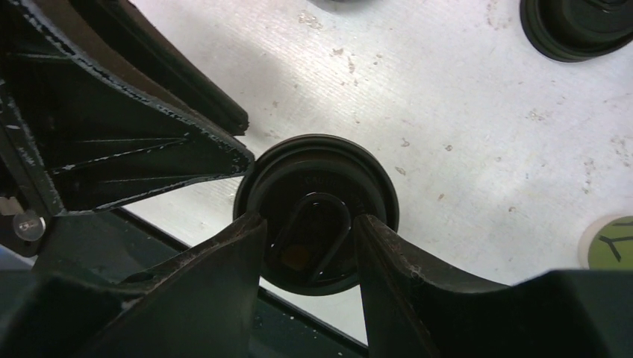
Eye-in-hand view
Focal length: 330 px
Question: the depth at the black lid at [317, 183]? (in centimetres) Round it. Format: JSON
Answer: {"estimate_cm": 16}

